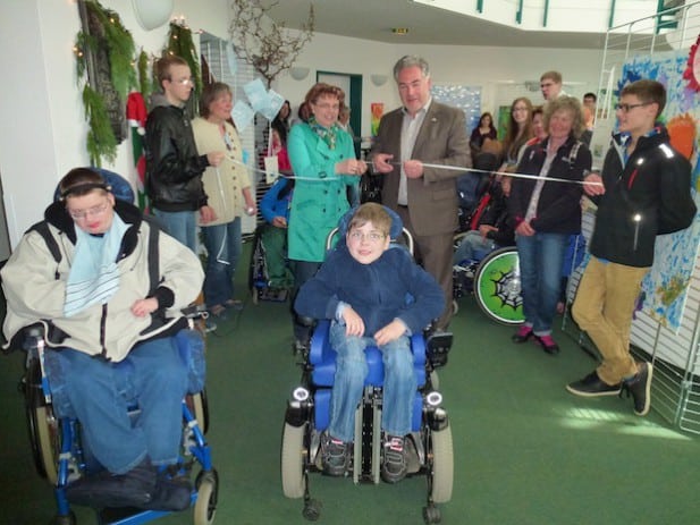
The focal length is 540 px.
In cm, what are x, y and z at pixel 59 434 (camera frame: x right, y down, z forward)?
(-116, 69, 215)

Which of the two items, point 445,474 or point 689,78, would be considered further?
point 689,78

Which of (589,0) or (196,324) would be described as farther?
(589,0)

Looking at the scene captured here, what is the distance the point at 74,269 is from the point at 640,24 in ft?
26.1

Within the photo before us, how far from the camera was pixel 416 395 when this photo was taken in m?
2.08

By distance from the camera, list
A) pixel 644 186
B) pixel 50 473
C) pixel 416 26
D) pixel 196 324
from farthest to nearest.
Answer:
1. pixel 416 26
2. pixel 196 324
3. pixel 644 186
4. pixel 50 473

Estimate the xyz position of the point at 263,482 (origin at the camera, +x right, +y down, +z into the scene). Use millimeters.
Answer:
(-375, 956, 2343)

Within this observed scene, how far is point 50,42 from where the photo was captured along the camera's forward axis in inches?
111

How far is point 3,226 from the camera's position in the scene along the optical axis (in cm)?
514

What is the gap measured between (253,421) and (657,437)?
2051mm

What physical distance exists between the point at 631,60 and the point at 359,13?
3888mm

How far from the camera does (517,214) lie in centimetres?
359

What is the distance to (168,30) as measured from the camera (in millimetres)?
4182

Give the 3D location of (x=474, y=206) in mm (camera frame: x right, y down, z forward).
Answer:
(1110, -494, 4798)

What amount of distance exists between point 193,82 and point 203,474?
3.28 metres

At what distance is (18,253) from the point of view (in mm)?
2008

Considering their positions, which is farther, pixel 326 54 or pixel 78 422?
pixel 326 54

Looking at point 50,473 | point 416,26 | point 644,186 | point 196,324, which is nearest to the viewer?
point 50,473

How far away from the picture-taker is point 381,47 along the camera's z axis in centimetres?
884

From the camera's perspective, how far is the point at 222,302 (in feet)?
13.8

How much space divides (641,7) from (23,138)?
26.0ft

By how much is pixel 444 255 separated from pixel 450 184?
432 millimetres

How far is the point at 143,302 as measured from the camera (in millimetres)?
2077
